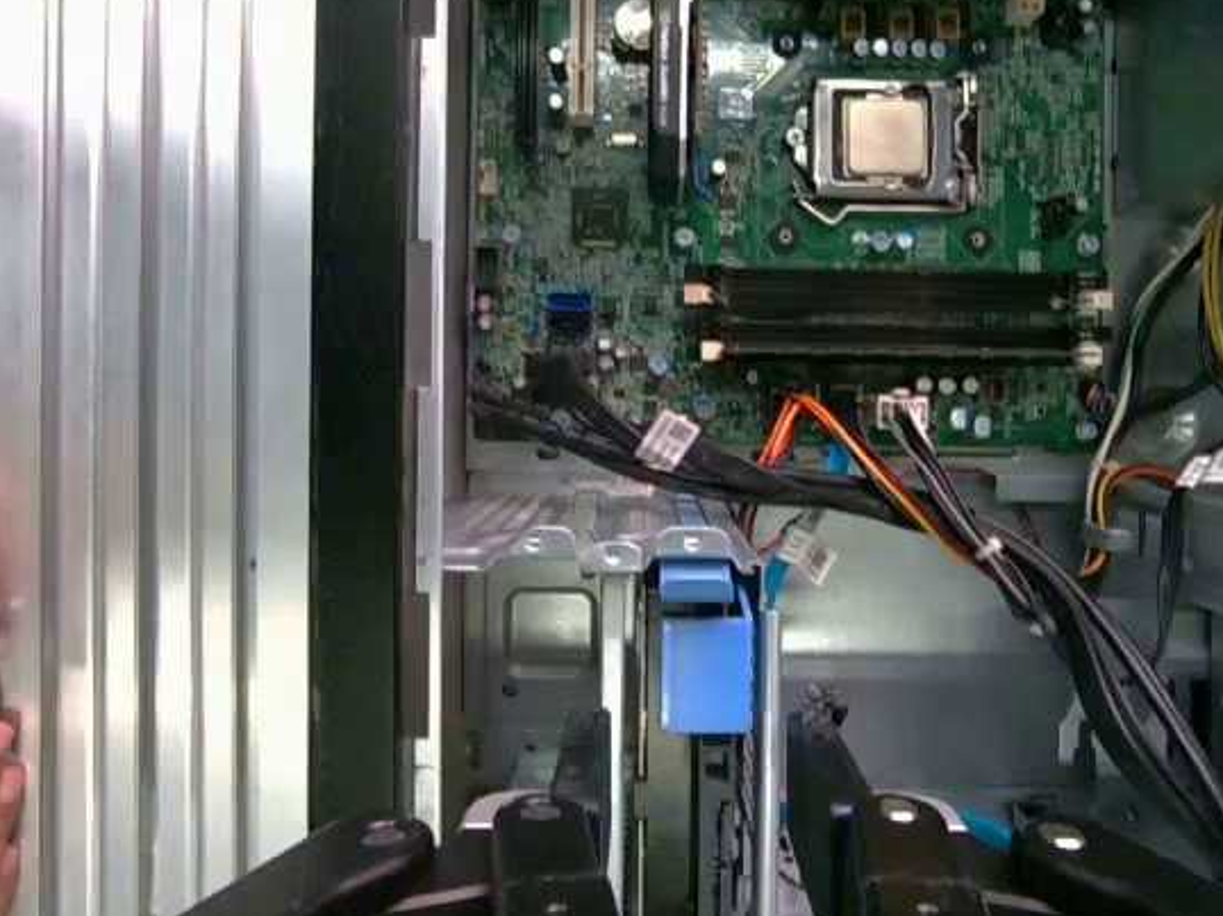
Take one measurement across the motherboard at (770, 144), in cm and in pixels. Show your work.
Actual size ≈ 24.4 cm
Opposite edges: (476, 144), (1103, 144)
Apparent size = 1103 − 476 = 627 px
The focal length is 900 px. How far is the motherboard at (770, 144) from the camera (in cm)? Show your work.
Distance from the camera = focal length × actual size / apparent size = 900 × 24.4 / 627 = 35.0 cm
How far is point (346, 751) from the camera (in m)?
0.19
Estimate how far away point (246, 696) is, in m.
0.37
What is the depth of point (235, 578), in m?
0.37
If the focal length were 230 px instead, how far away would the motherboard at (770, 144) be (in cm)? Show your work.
Distance from the camera = focal length × actual size / apparent size = 230 × 24.4 / 627 = 9.0 cm
